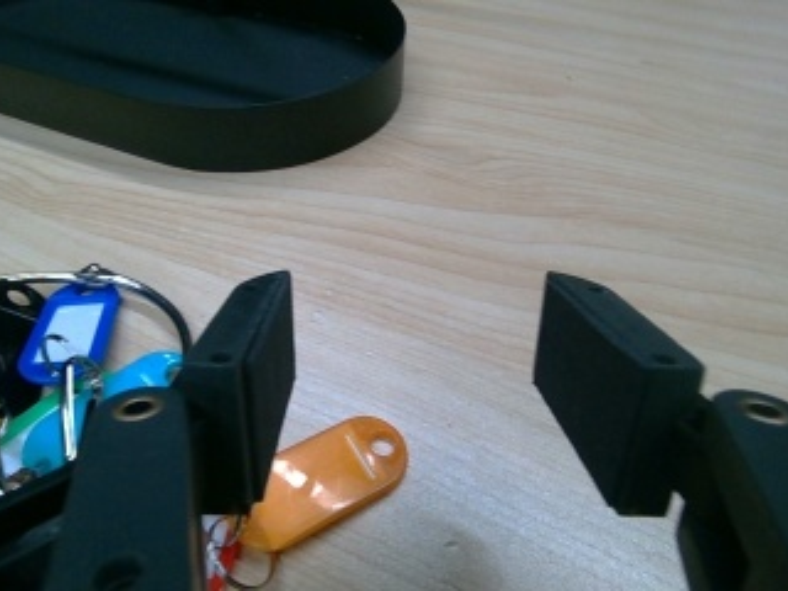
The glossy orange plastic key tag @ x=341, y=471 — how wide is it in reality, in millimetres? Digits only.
22
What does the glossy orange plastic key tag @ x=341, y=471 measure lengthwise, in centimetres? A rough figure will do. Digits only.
4
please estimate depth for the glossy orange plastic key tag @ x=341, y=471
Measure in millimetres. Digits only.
133
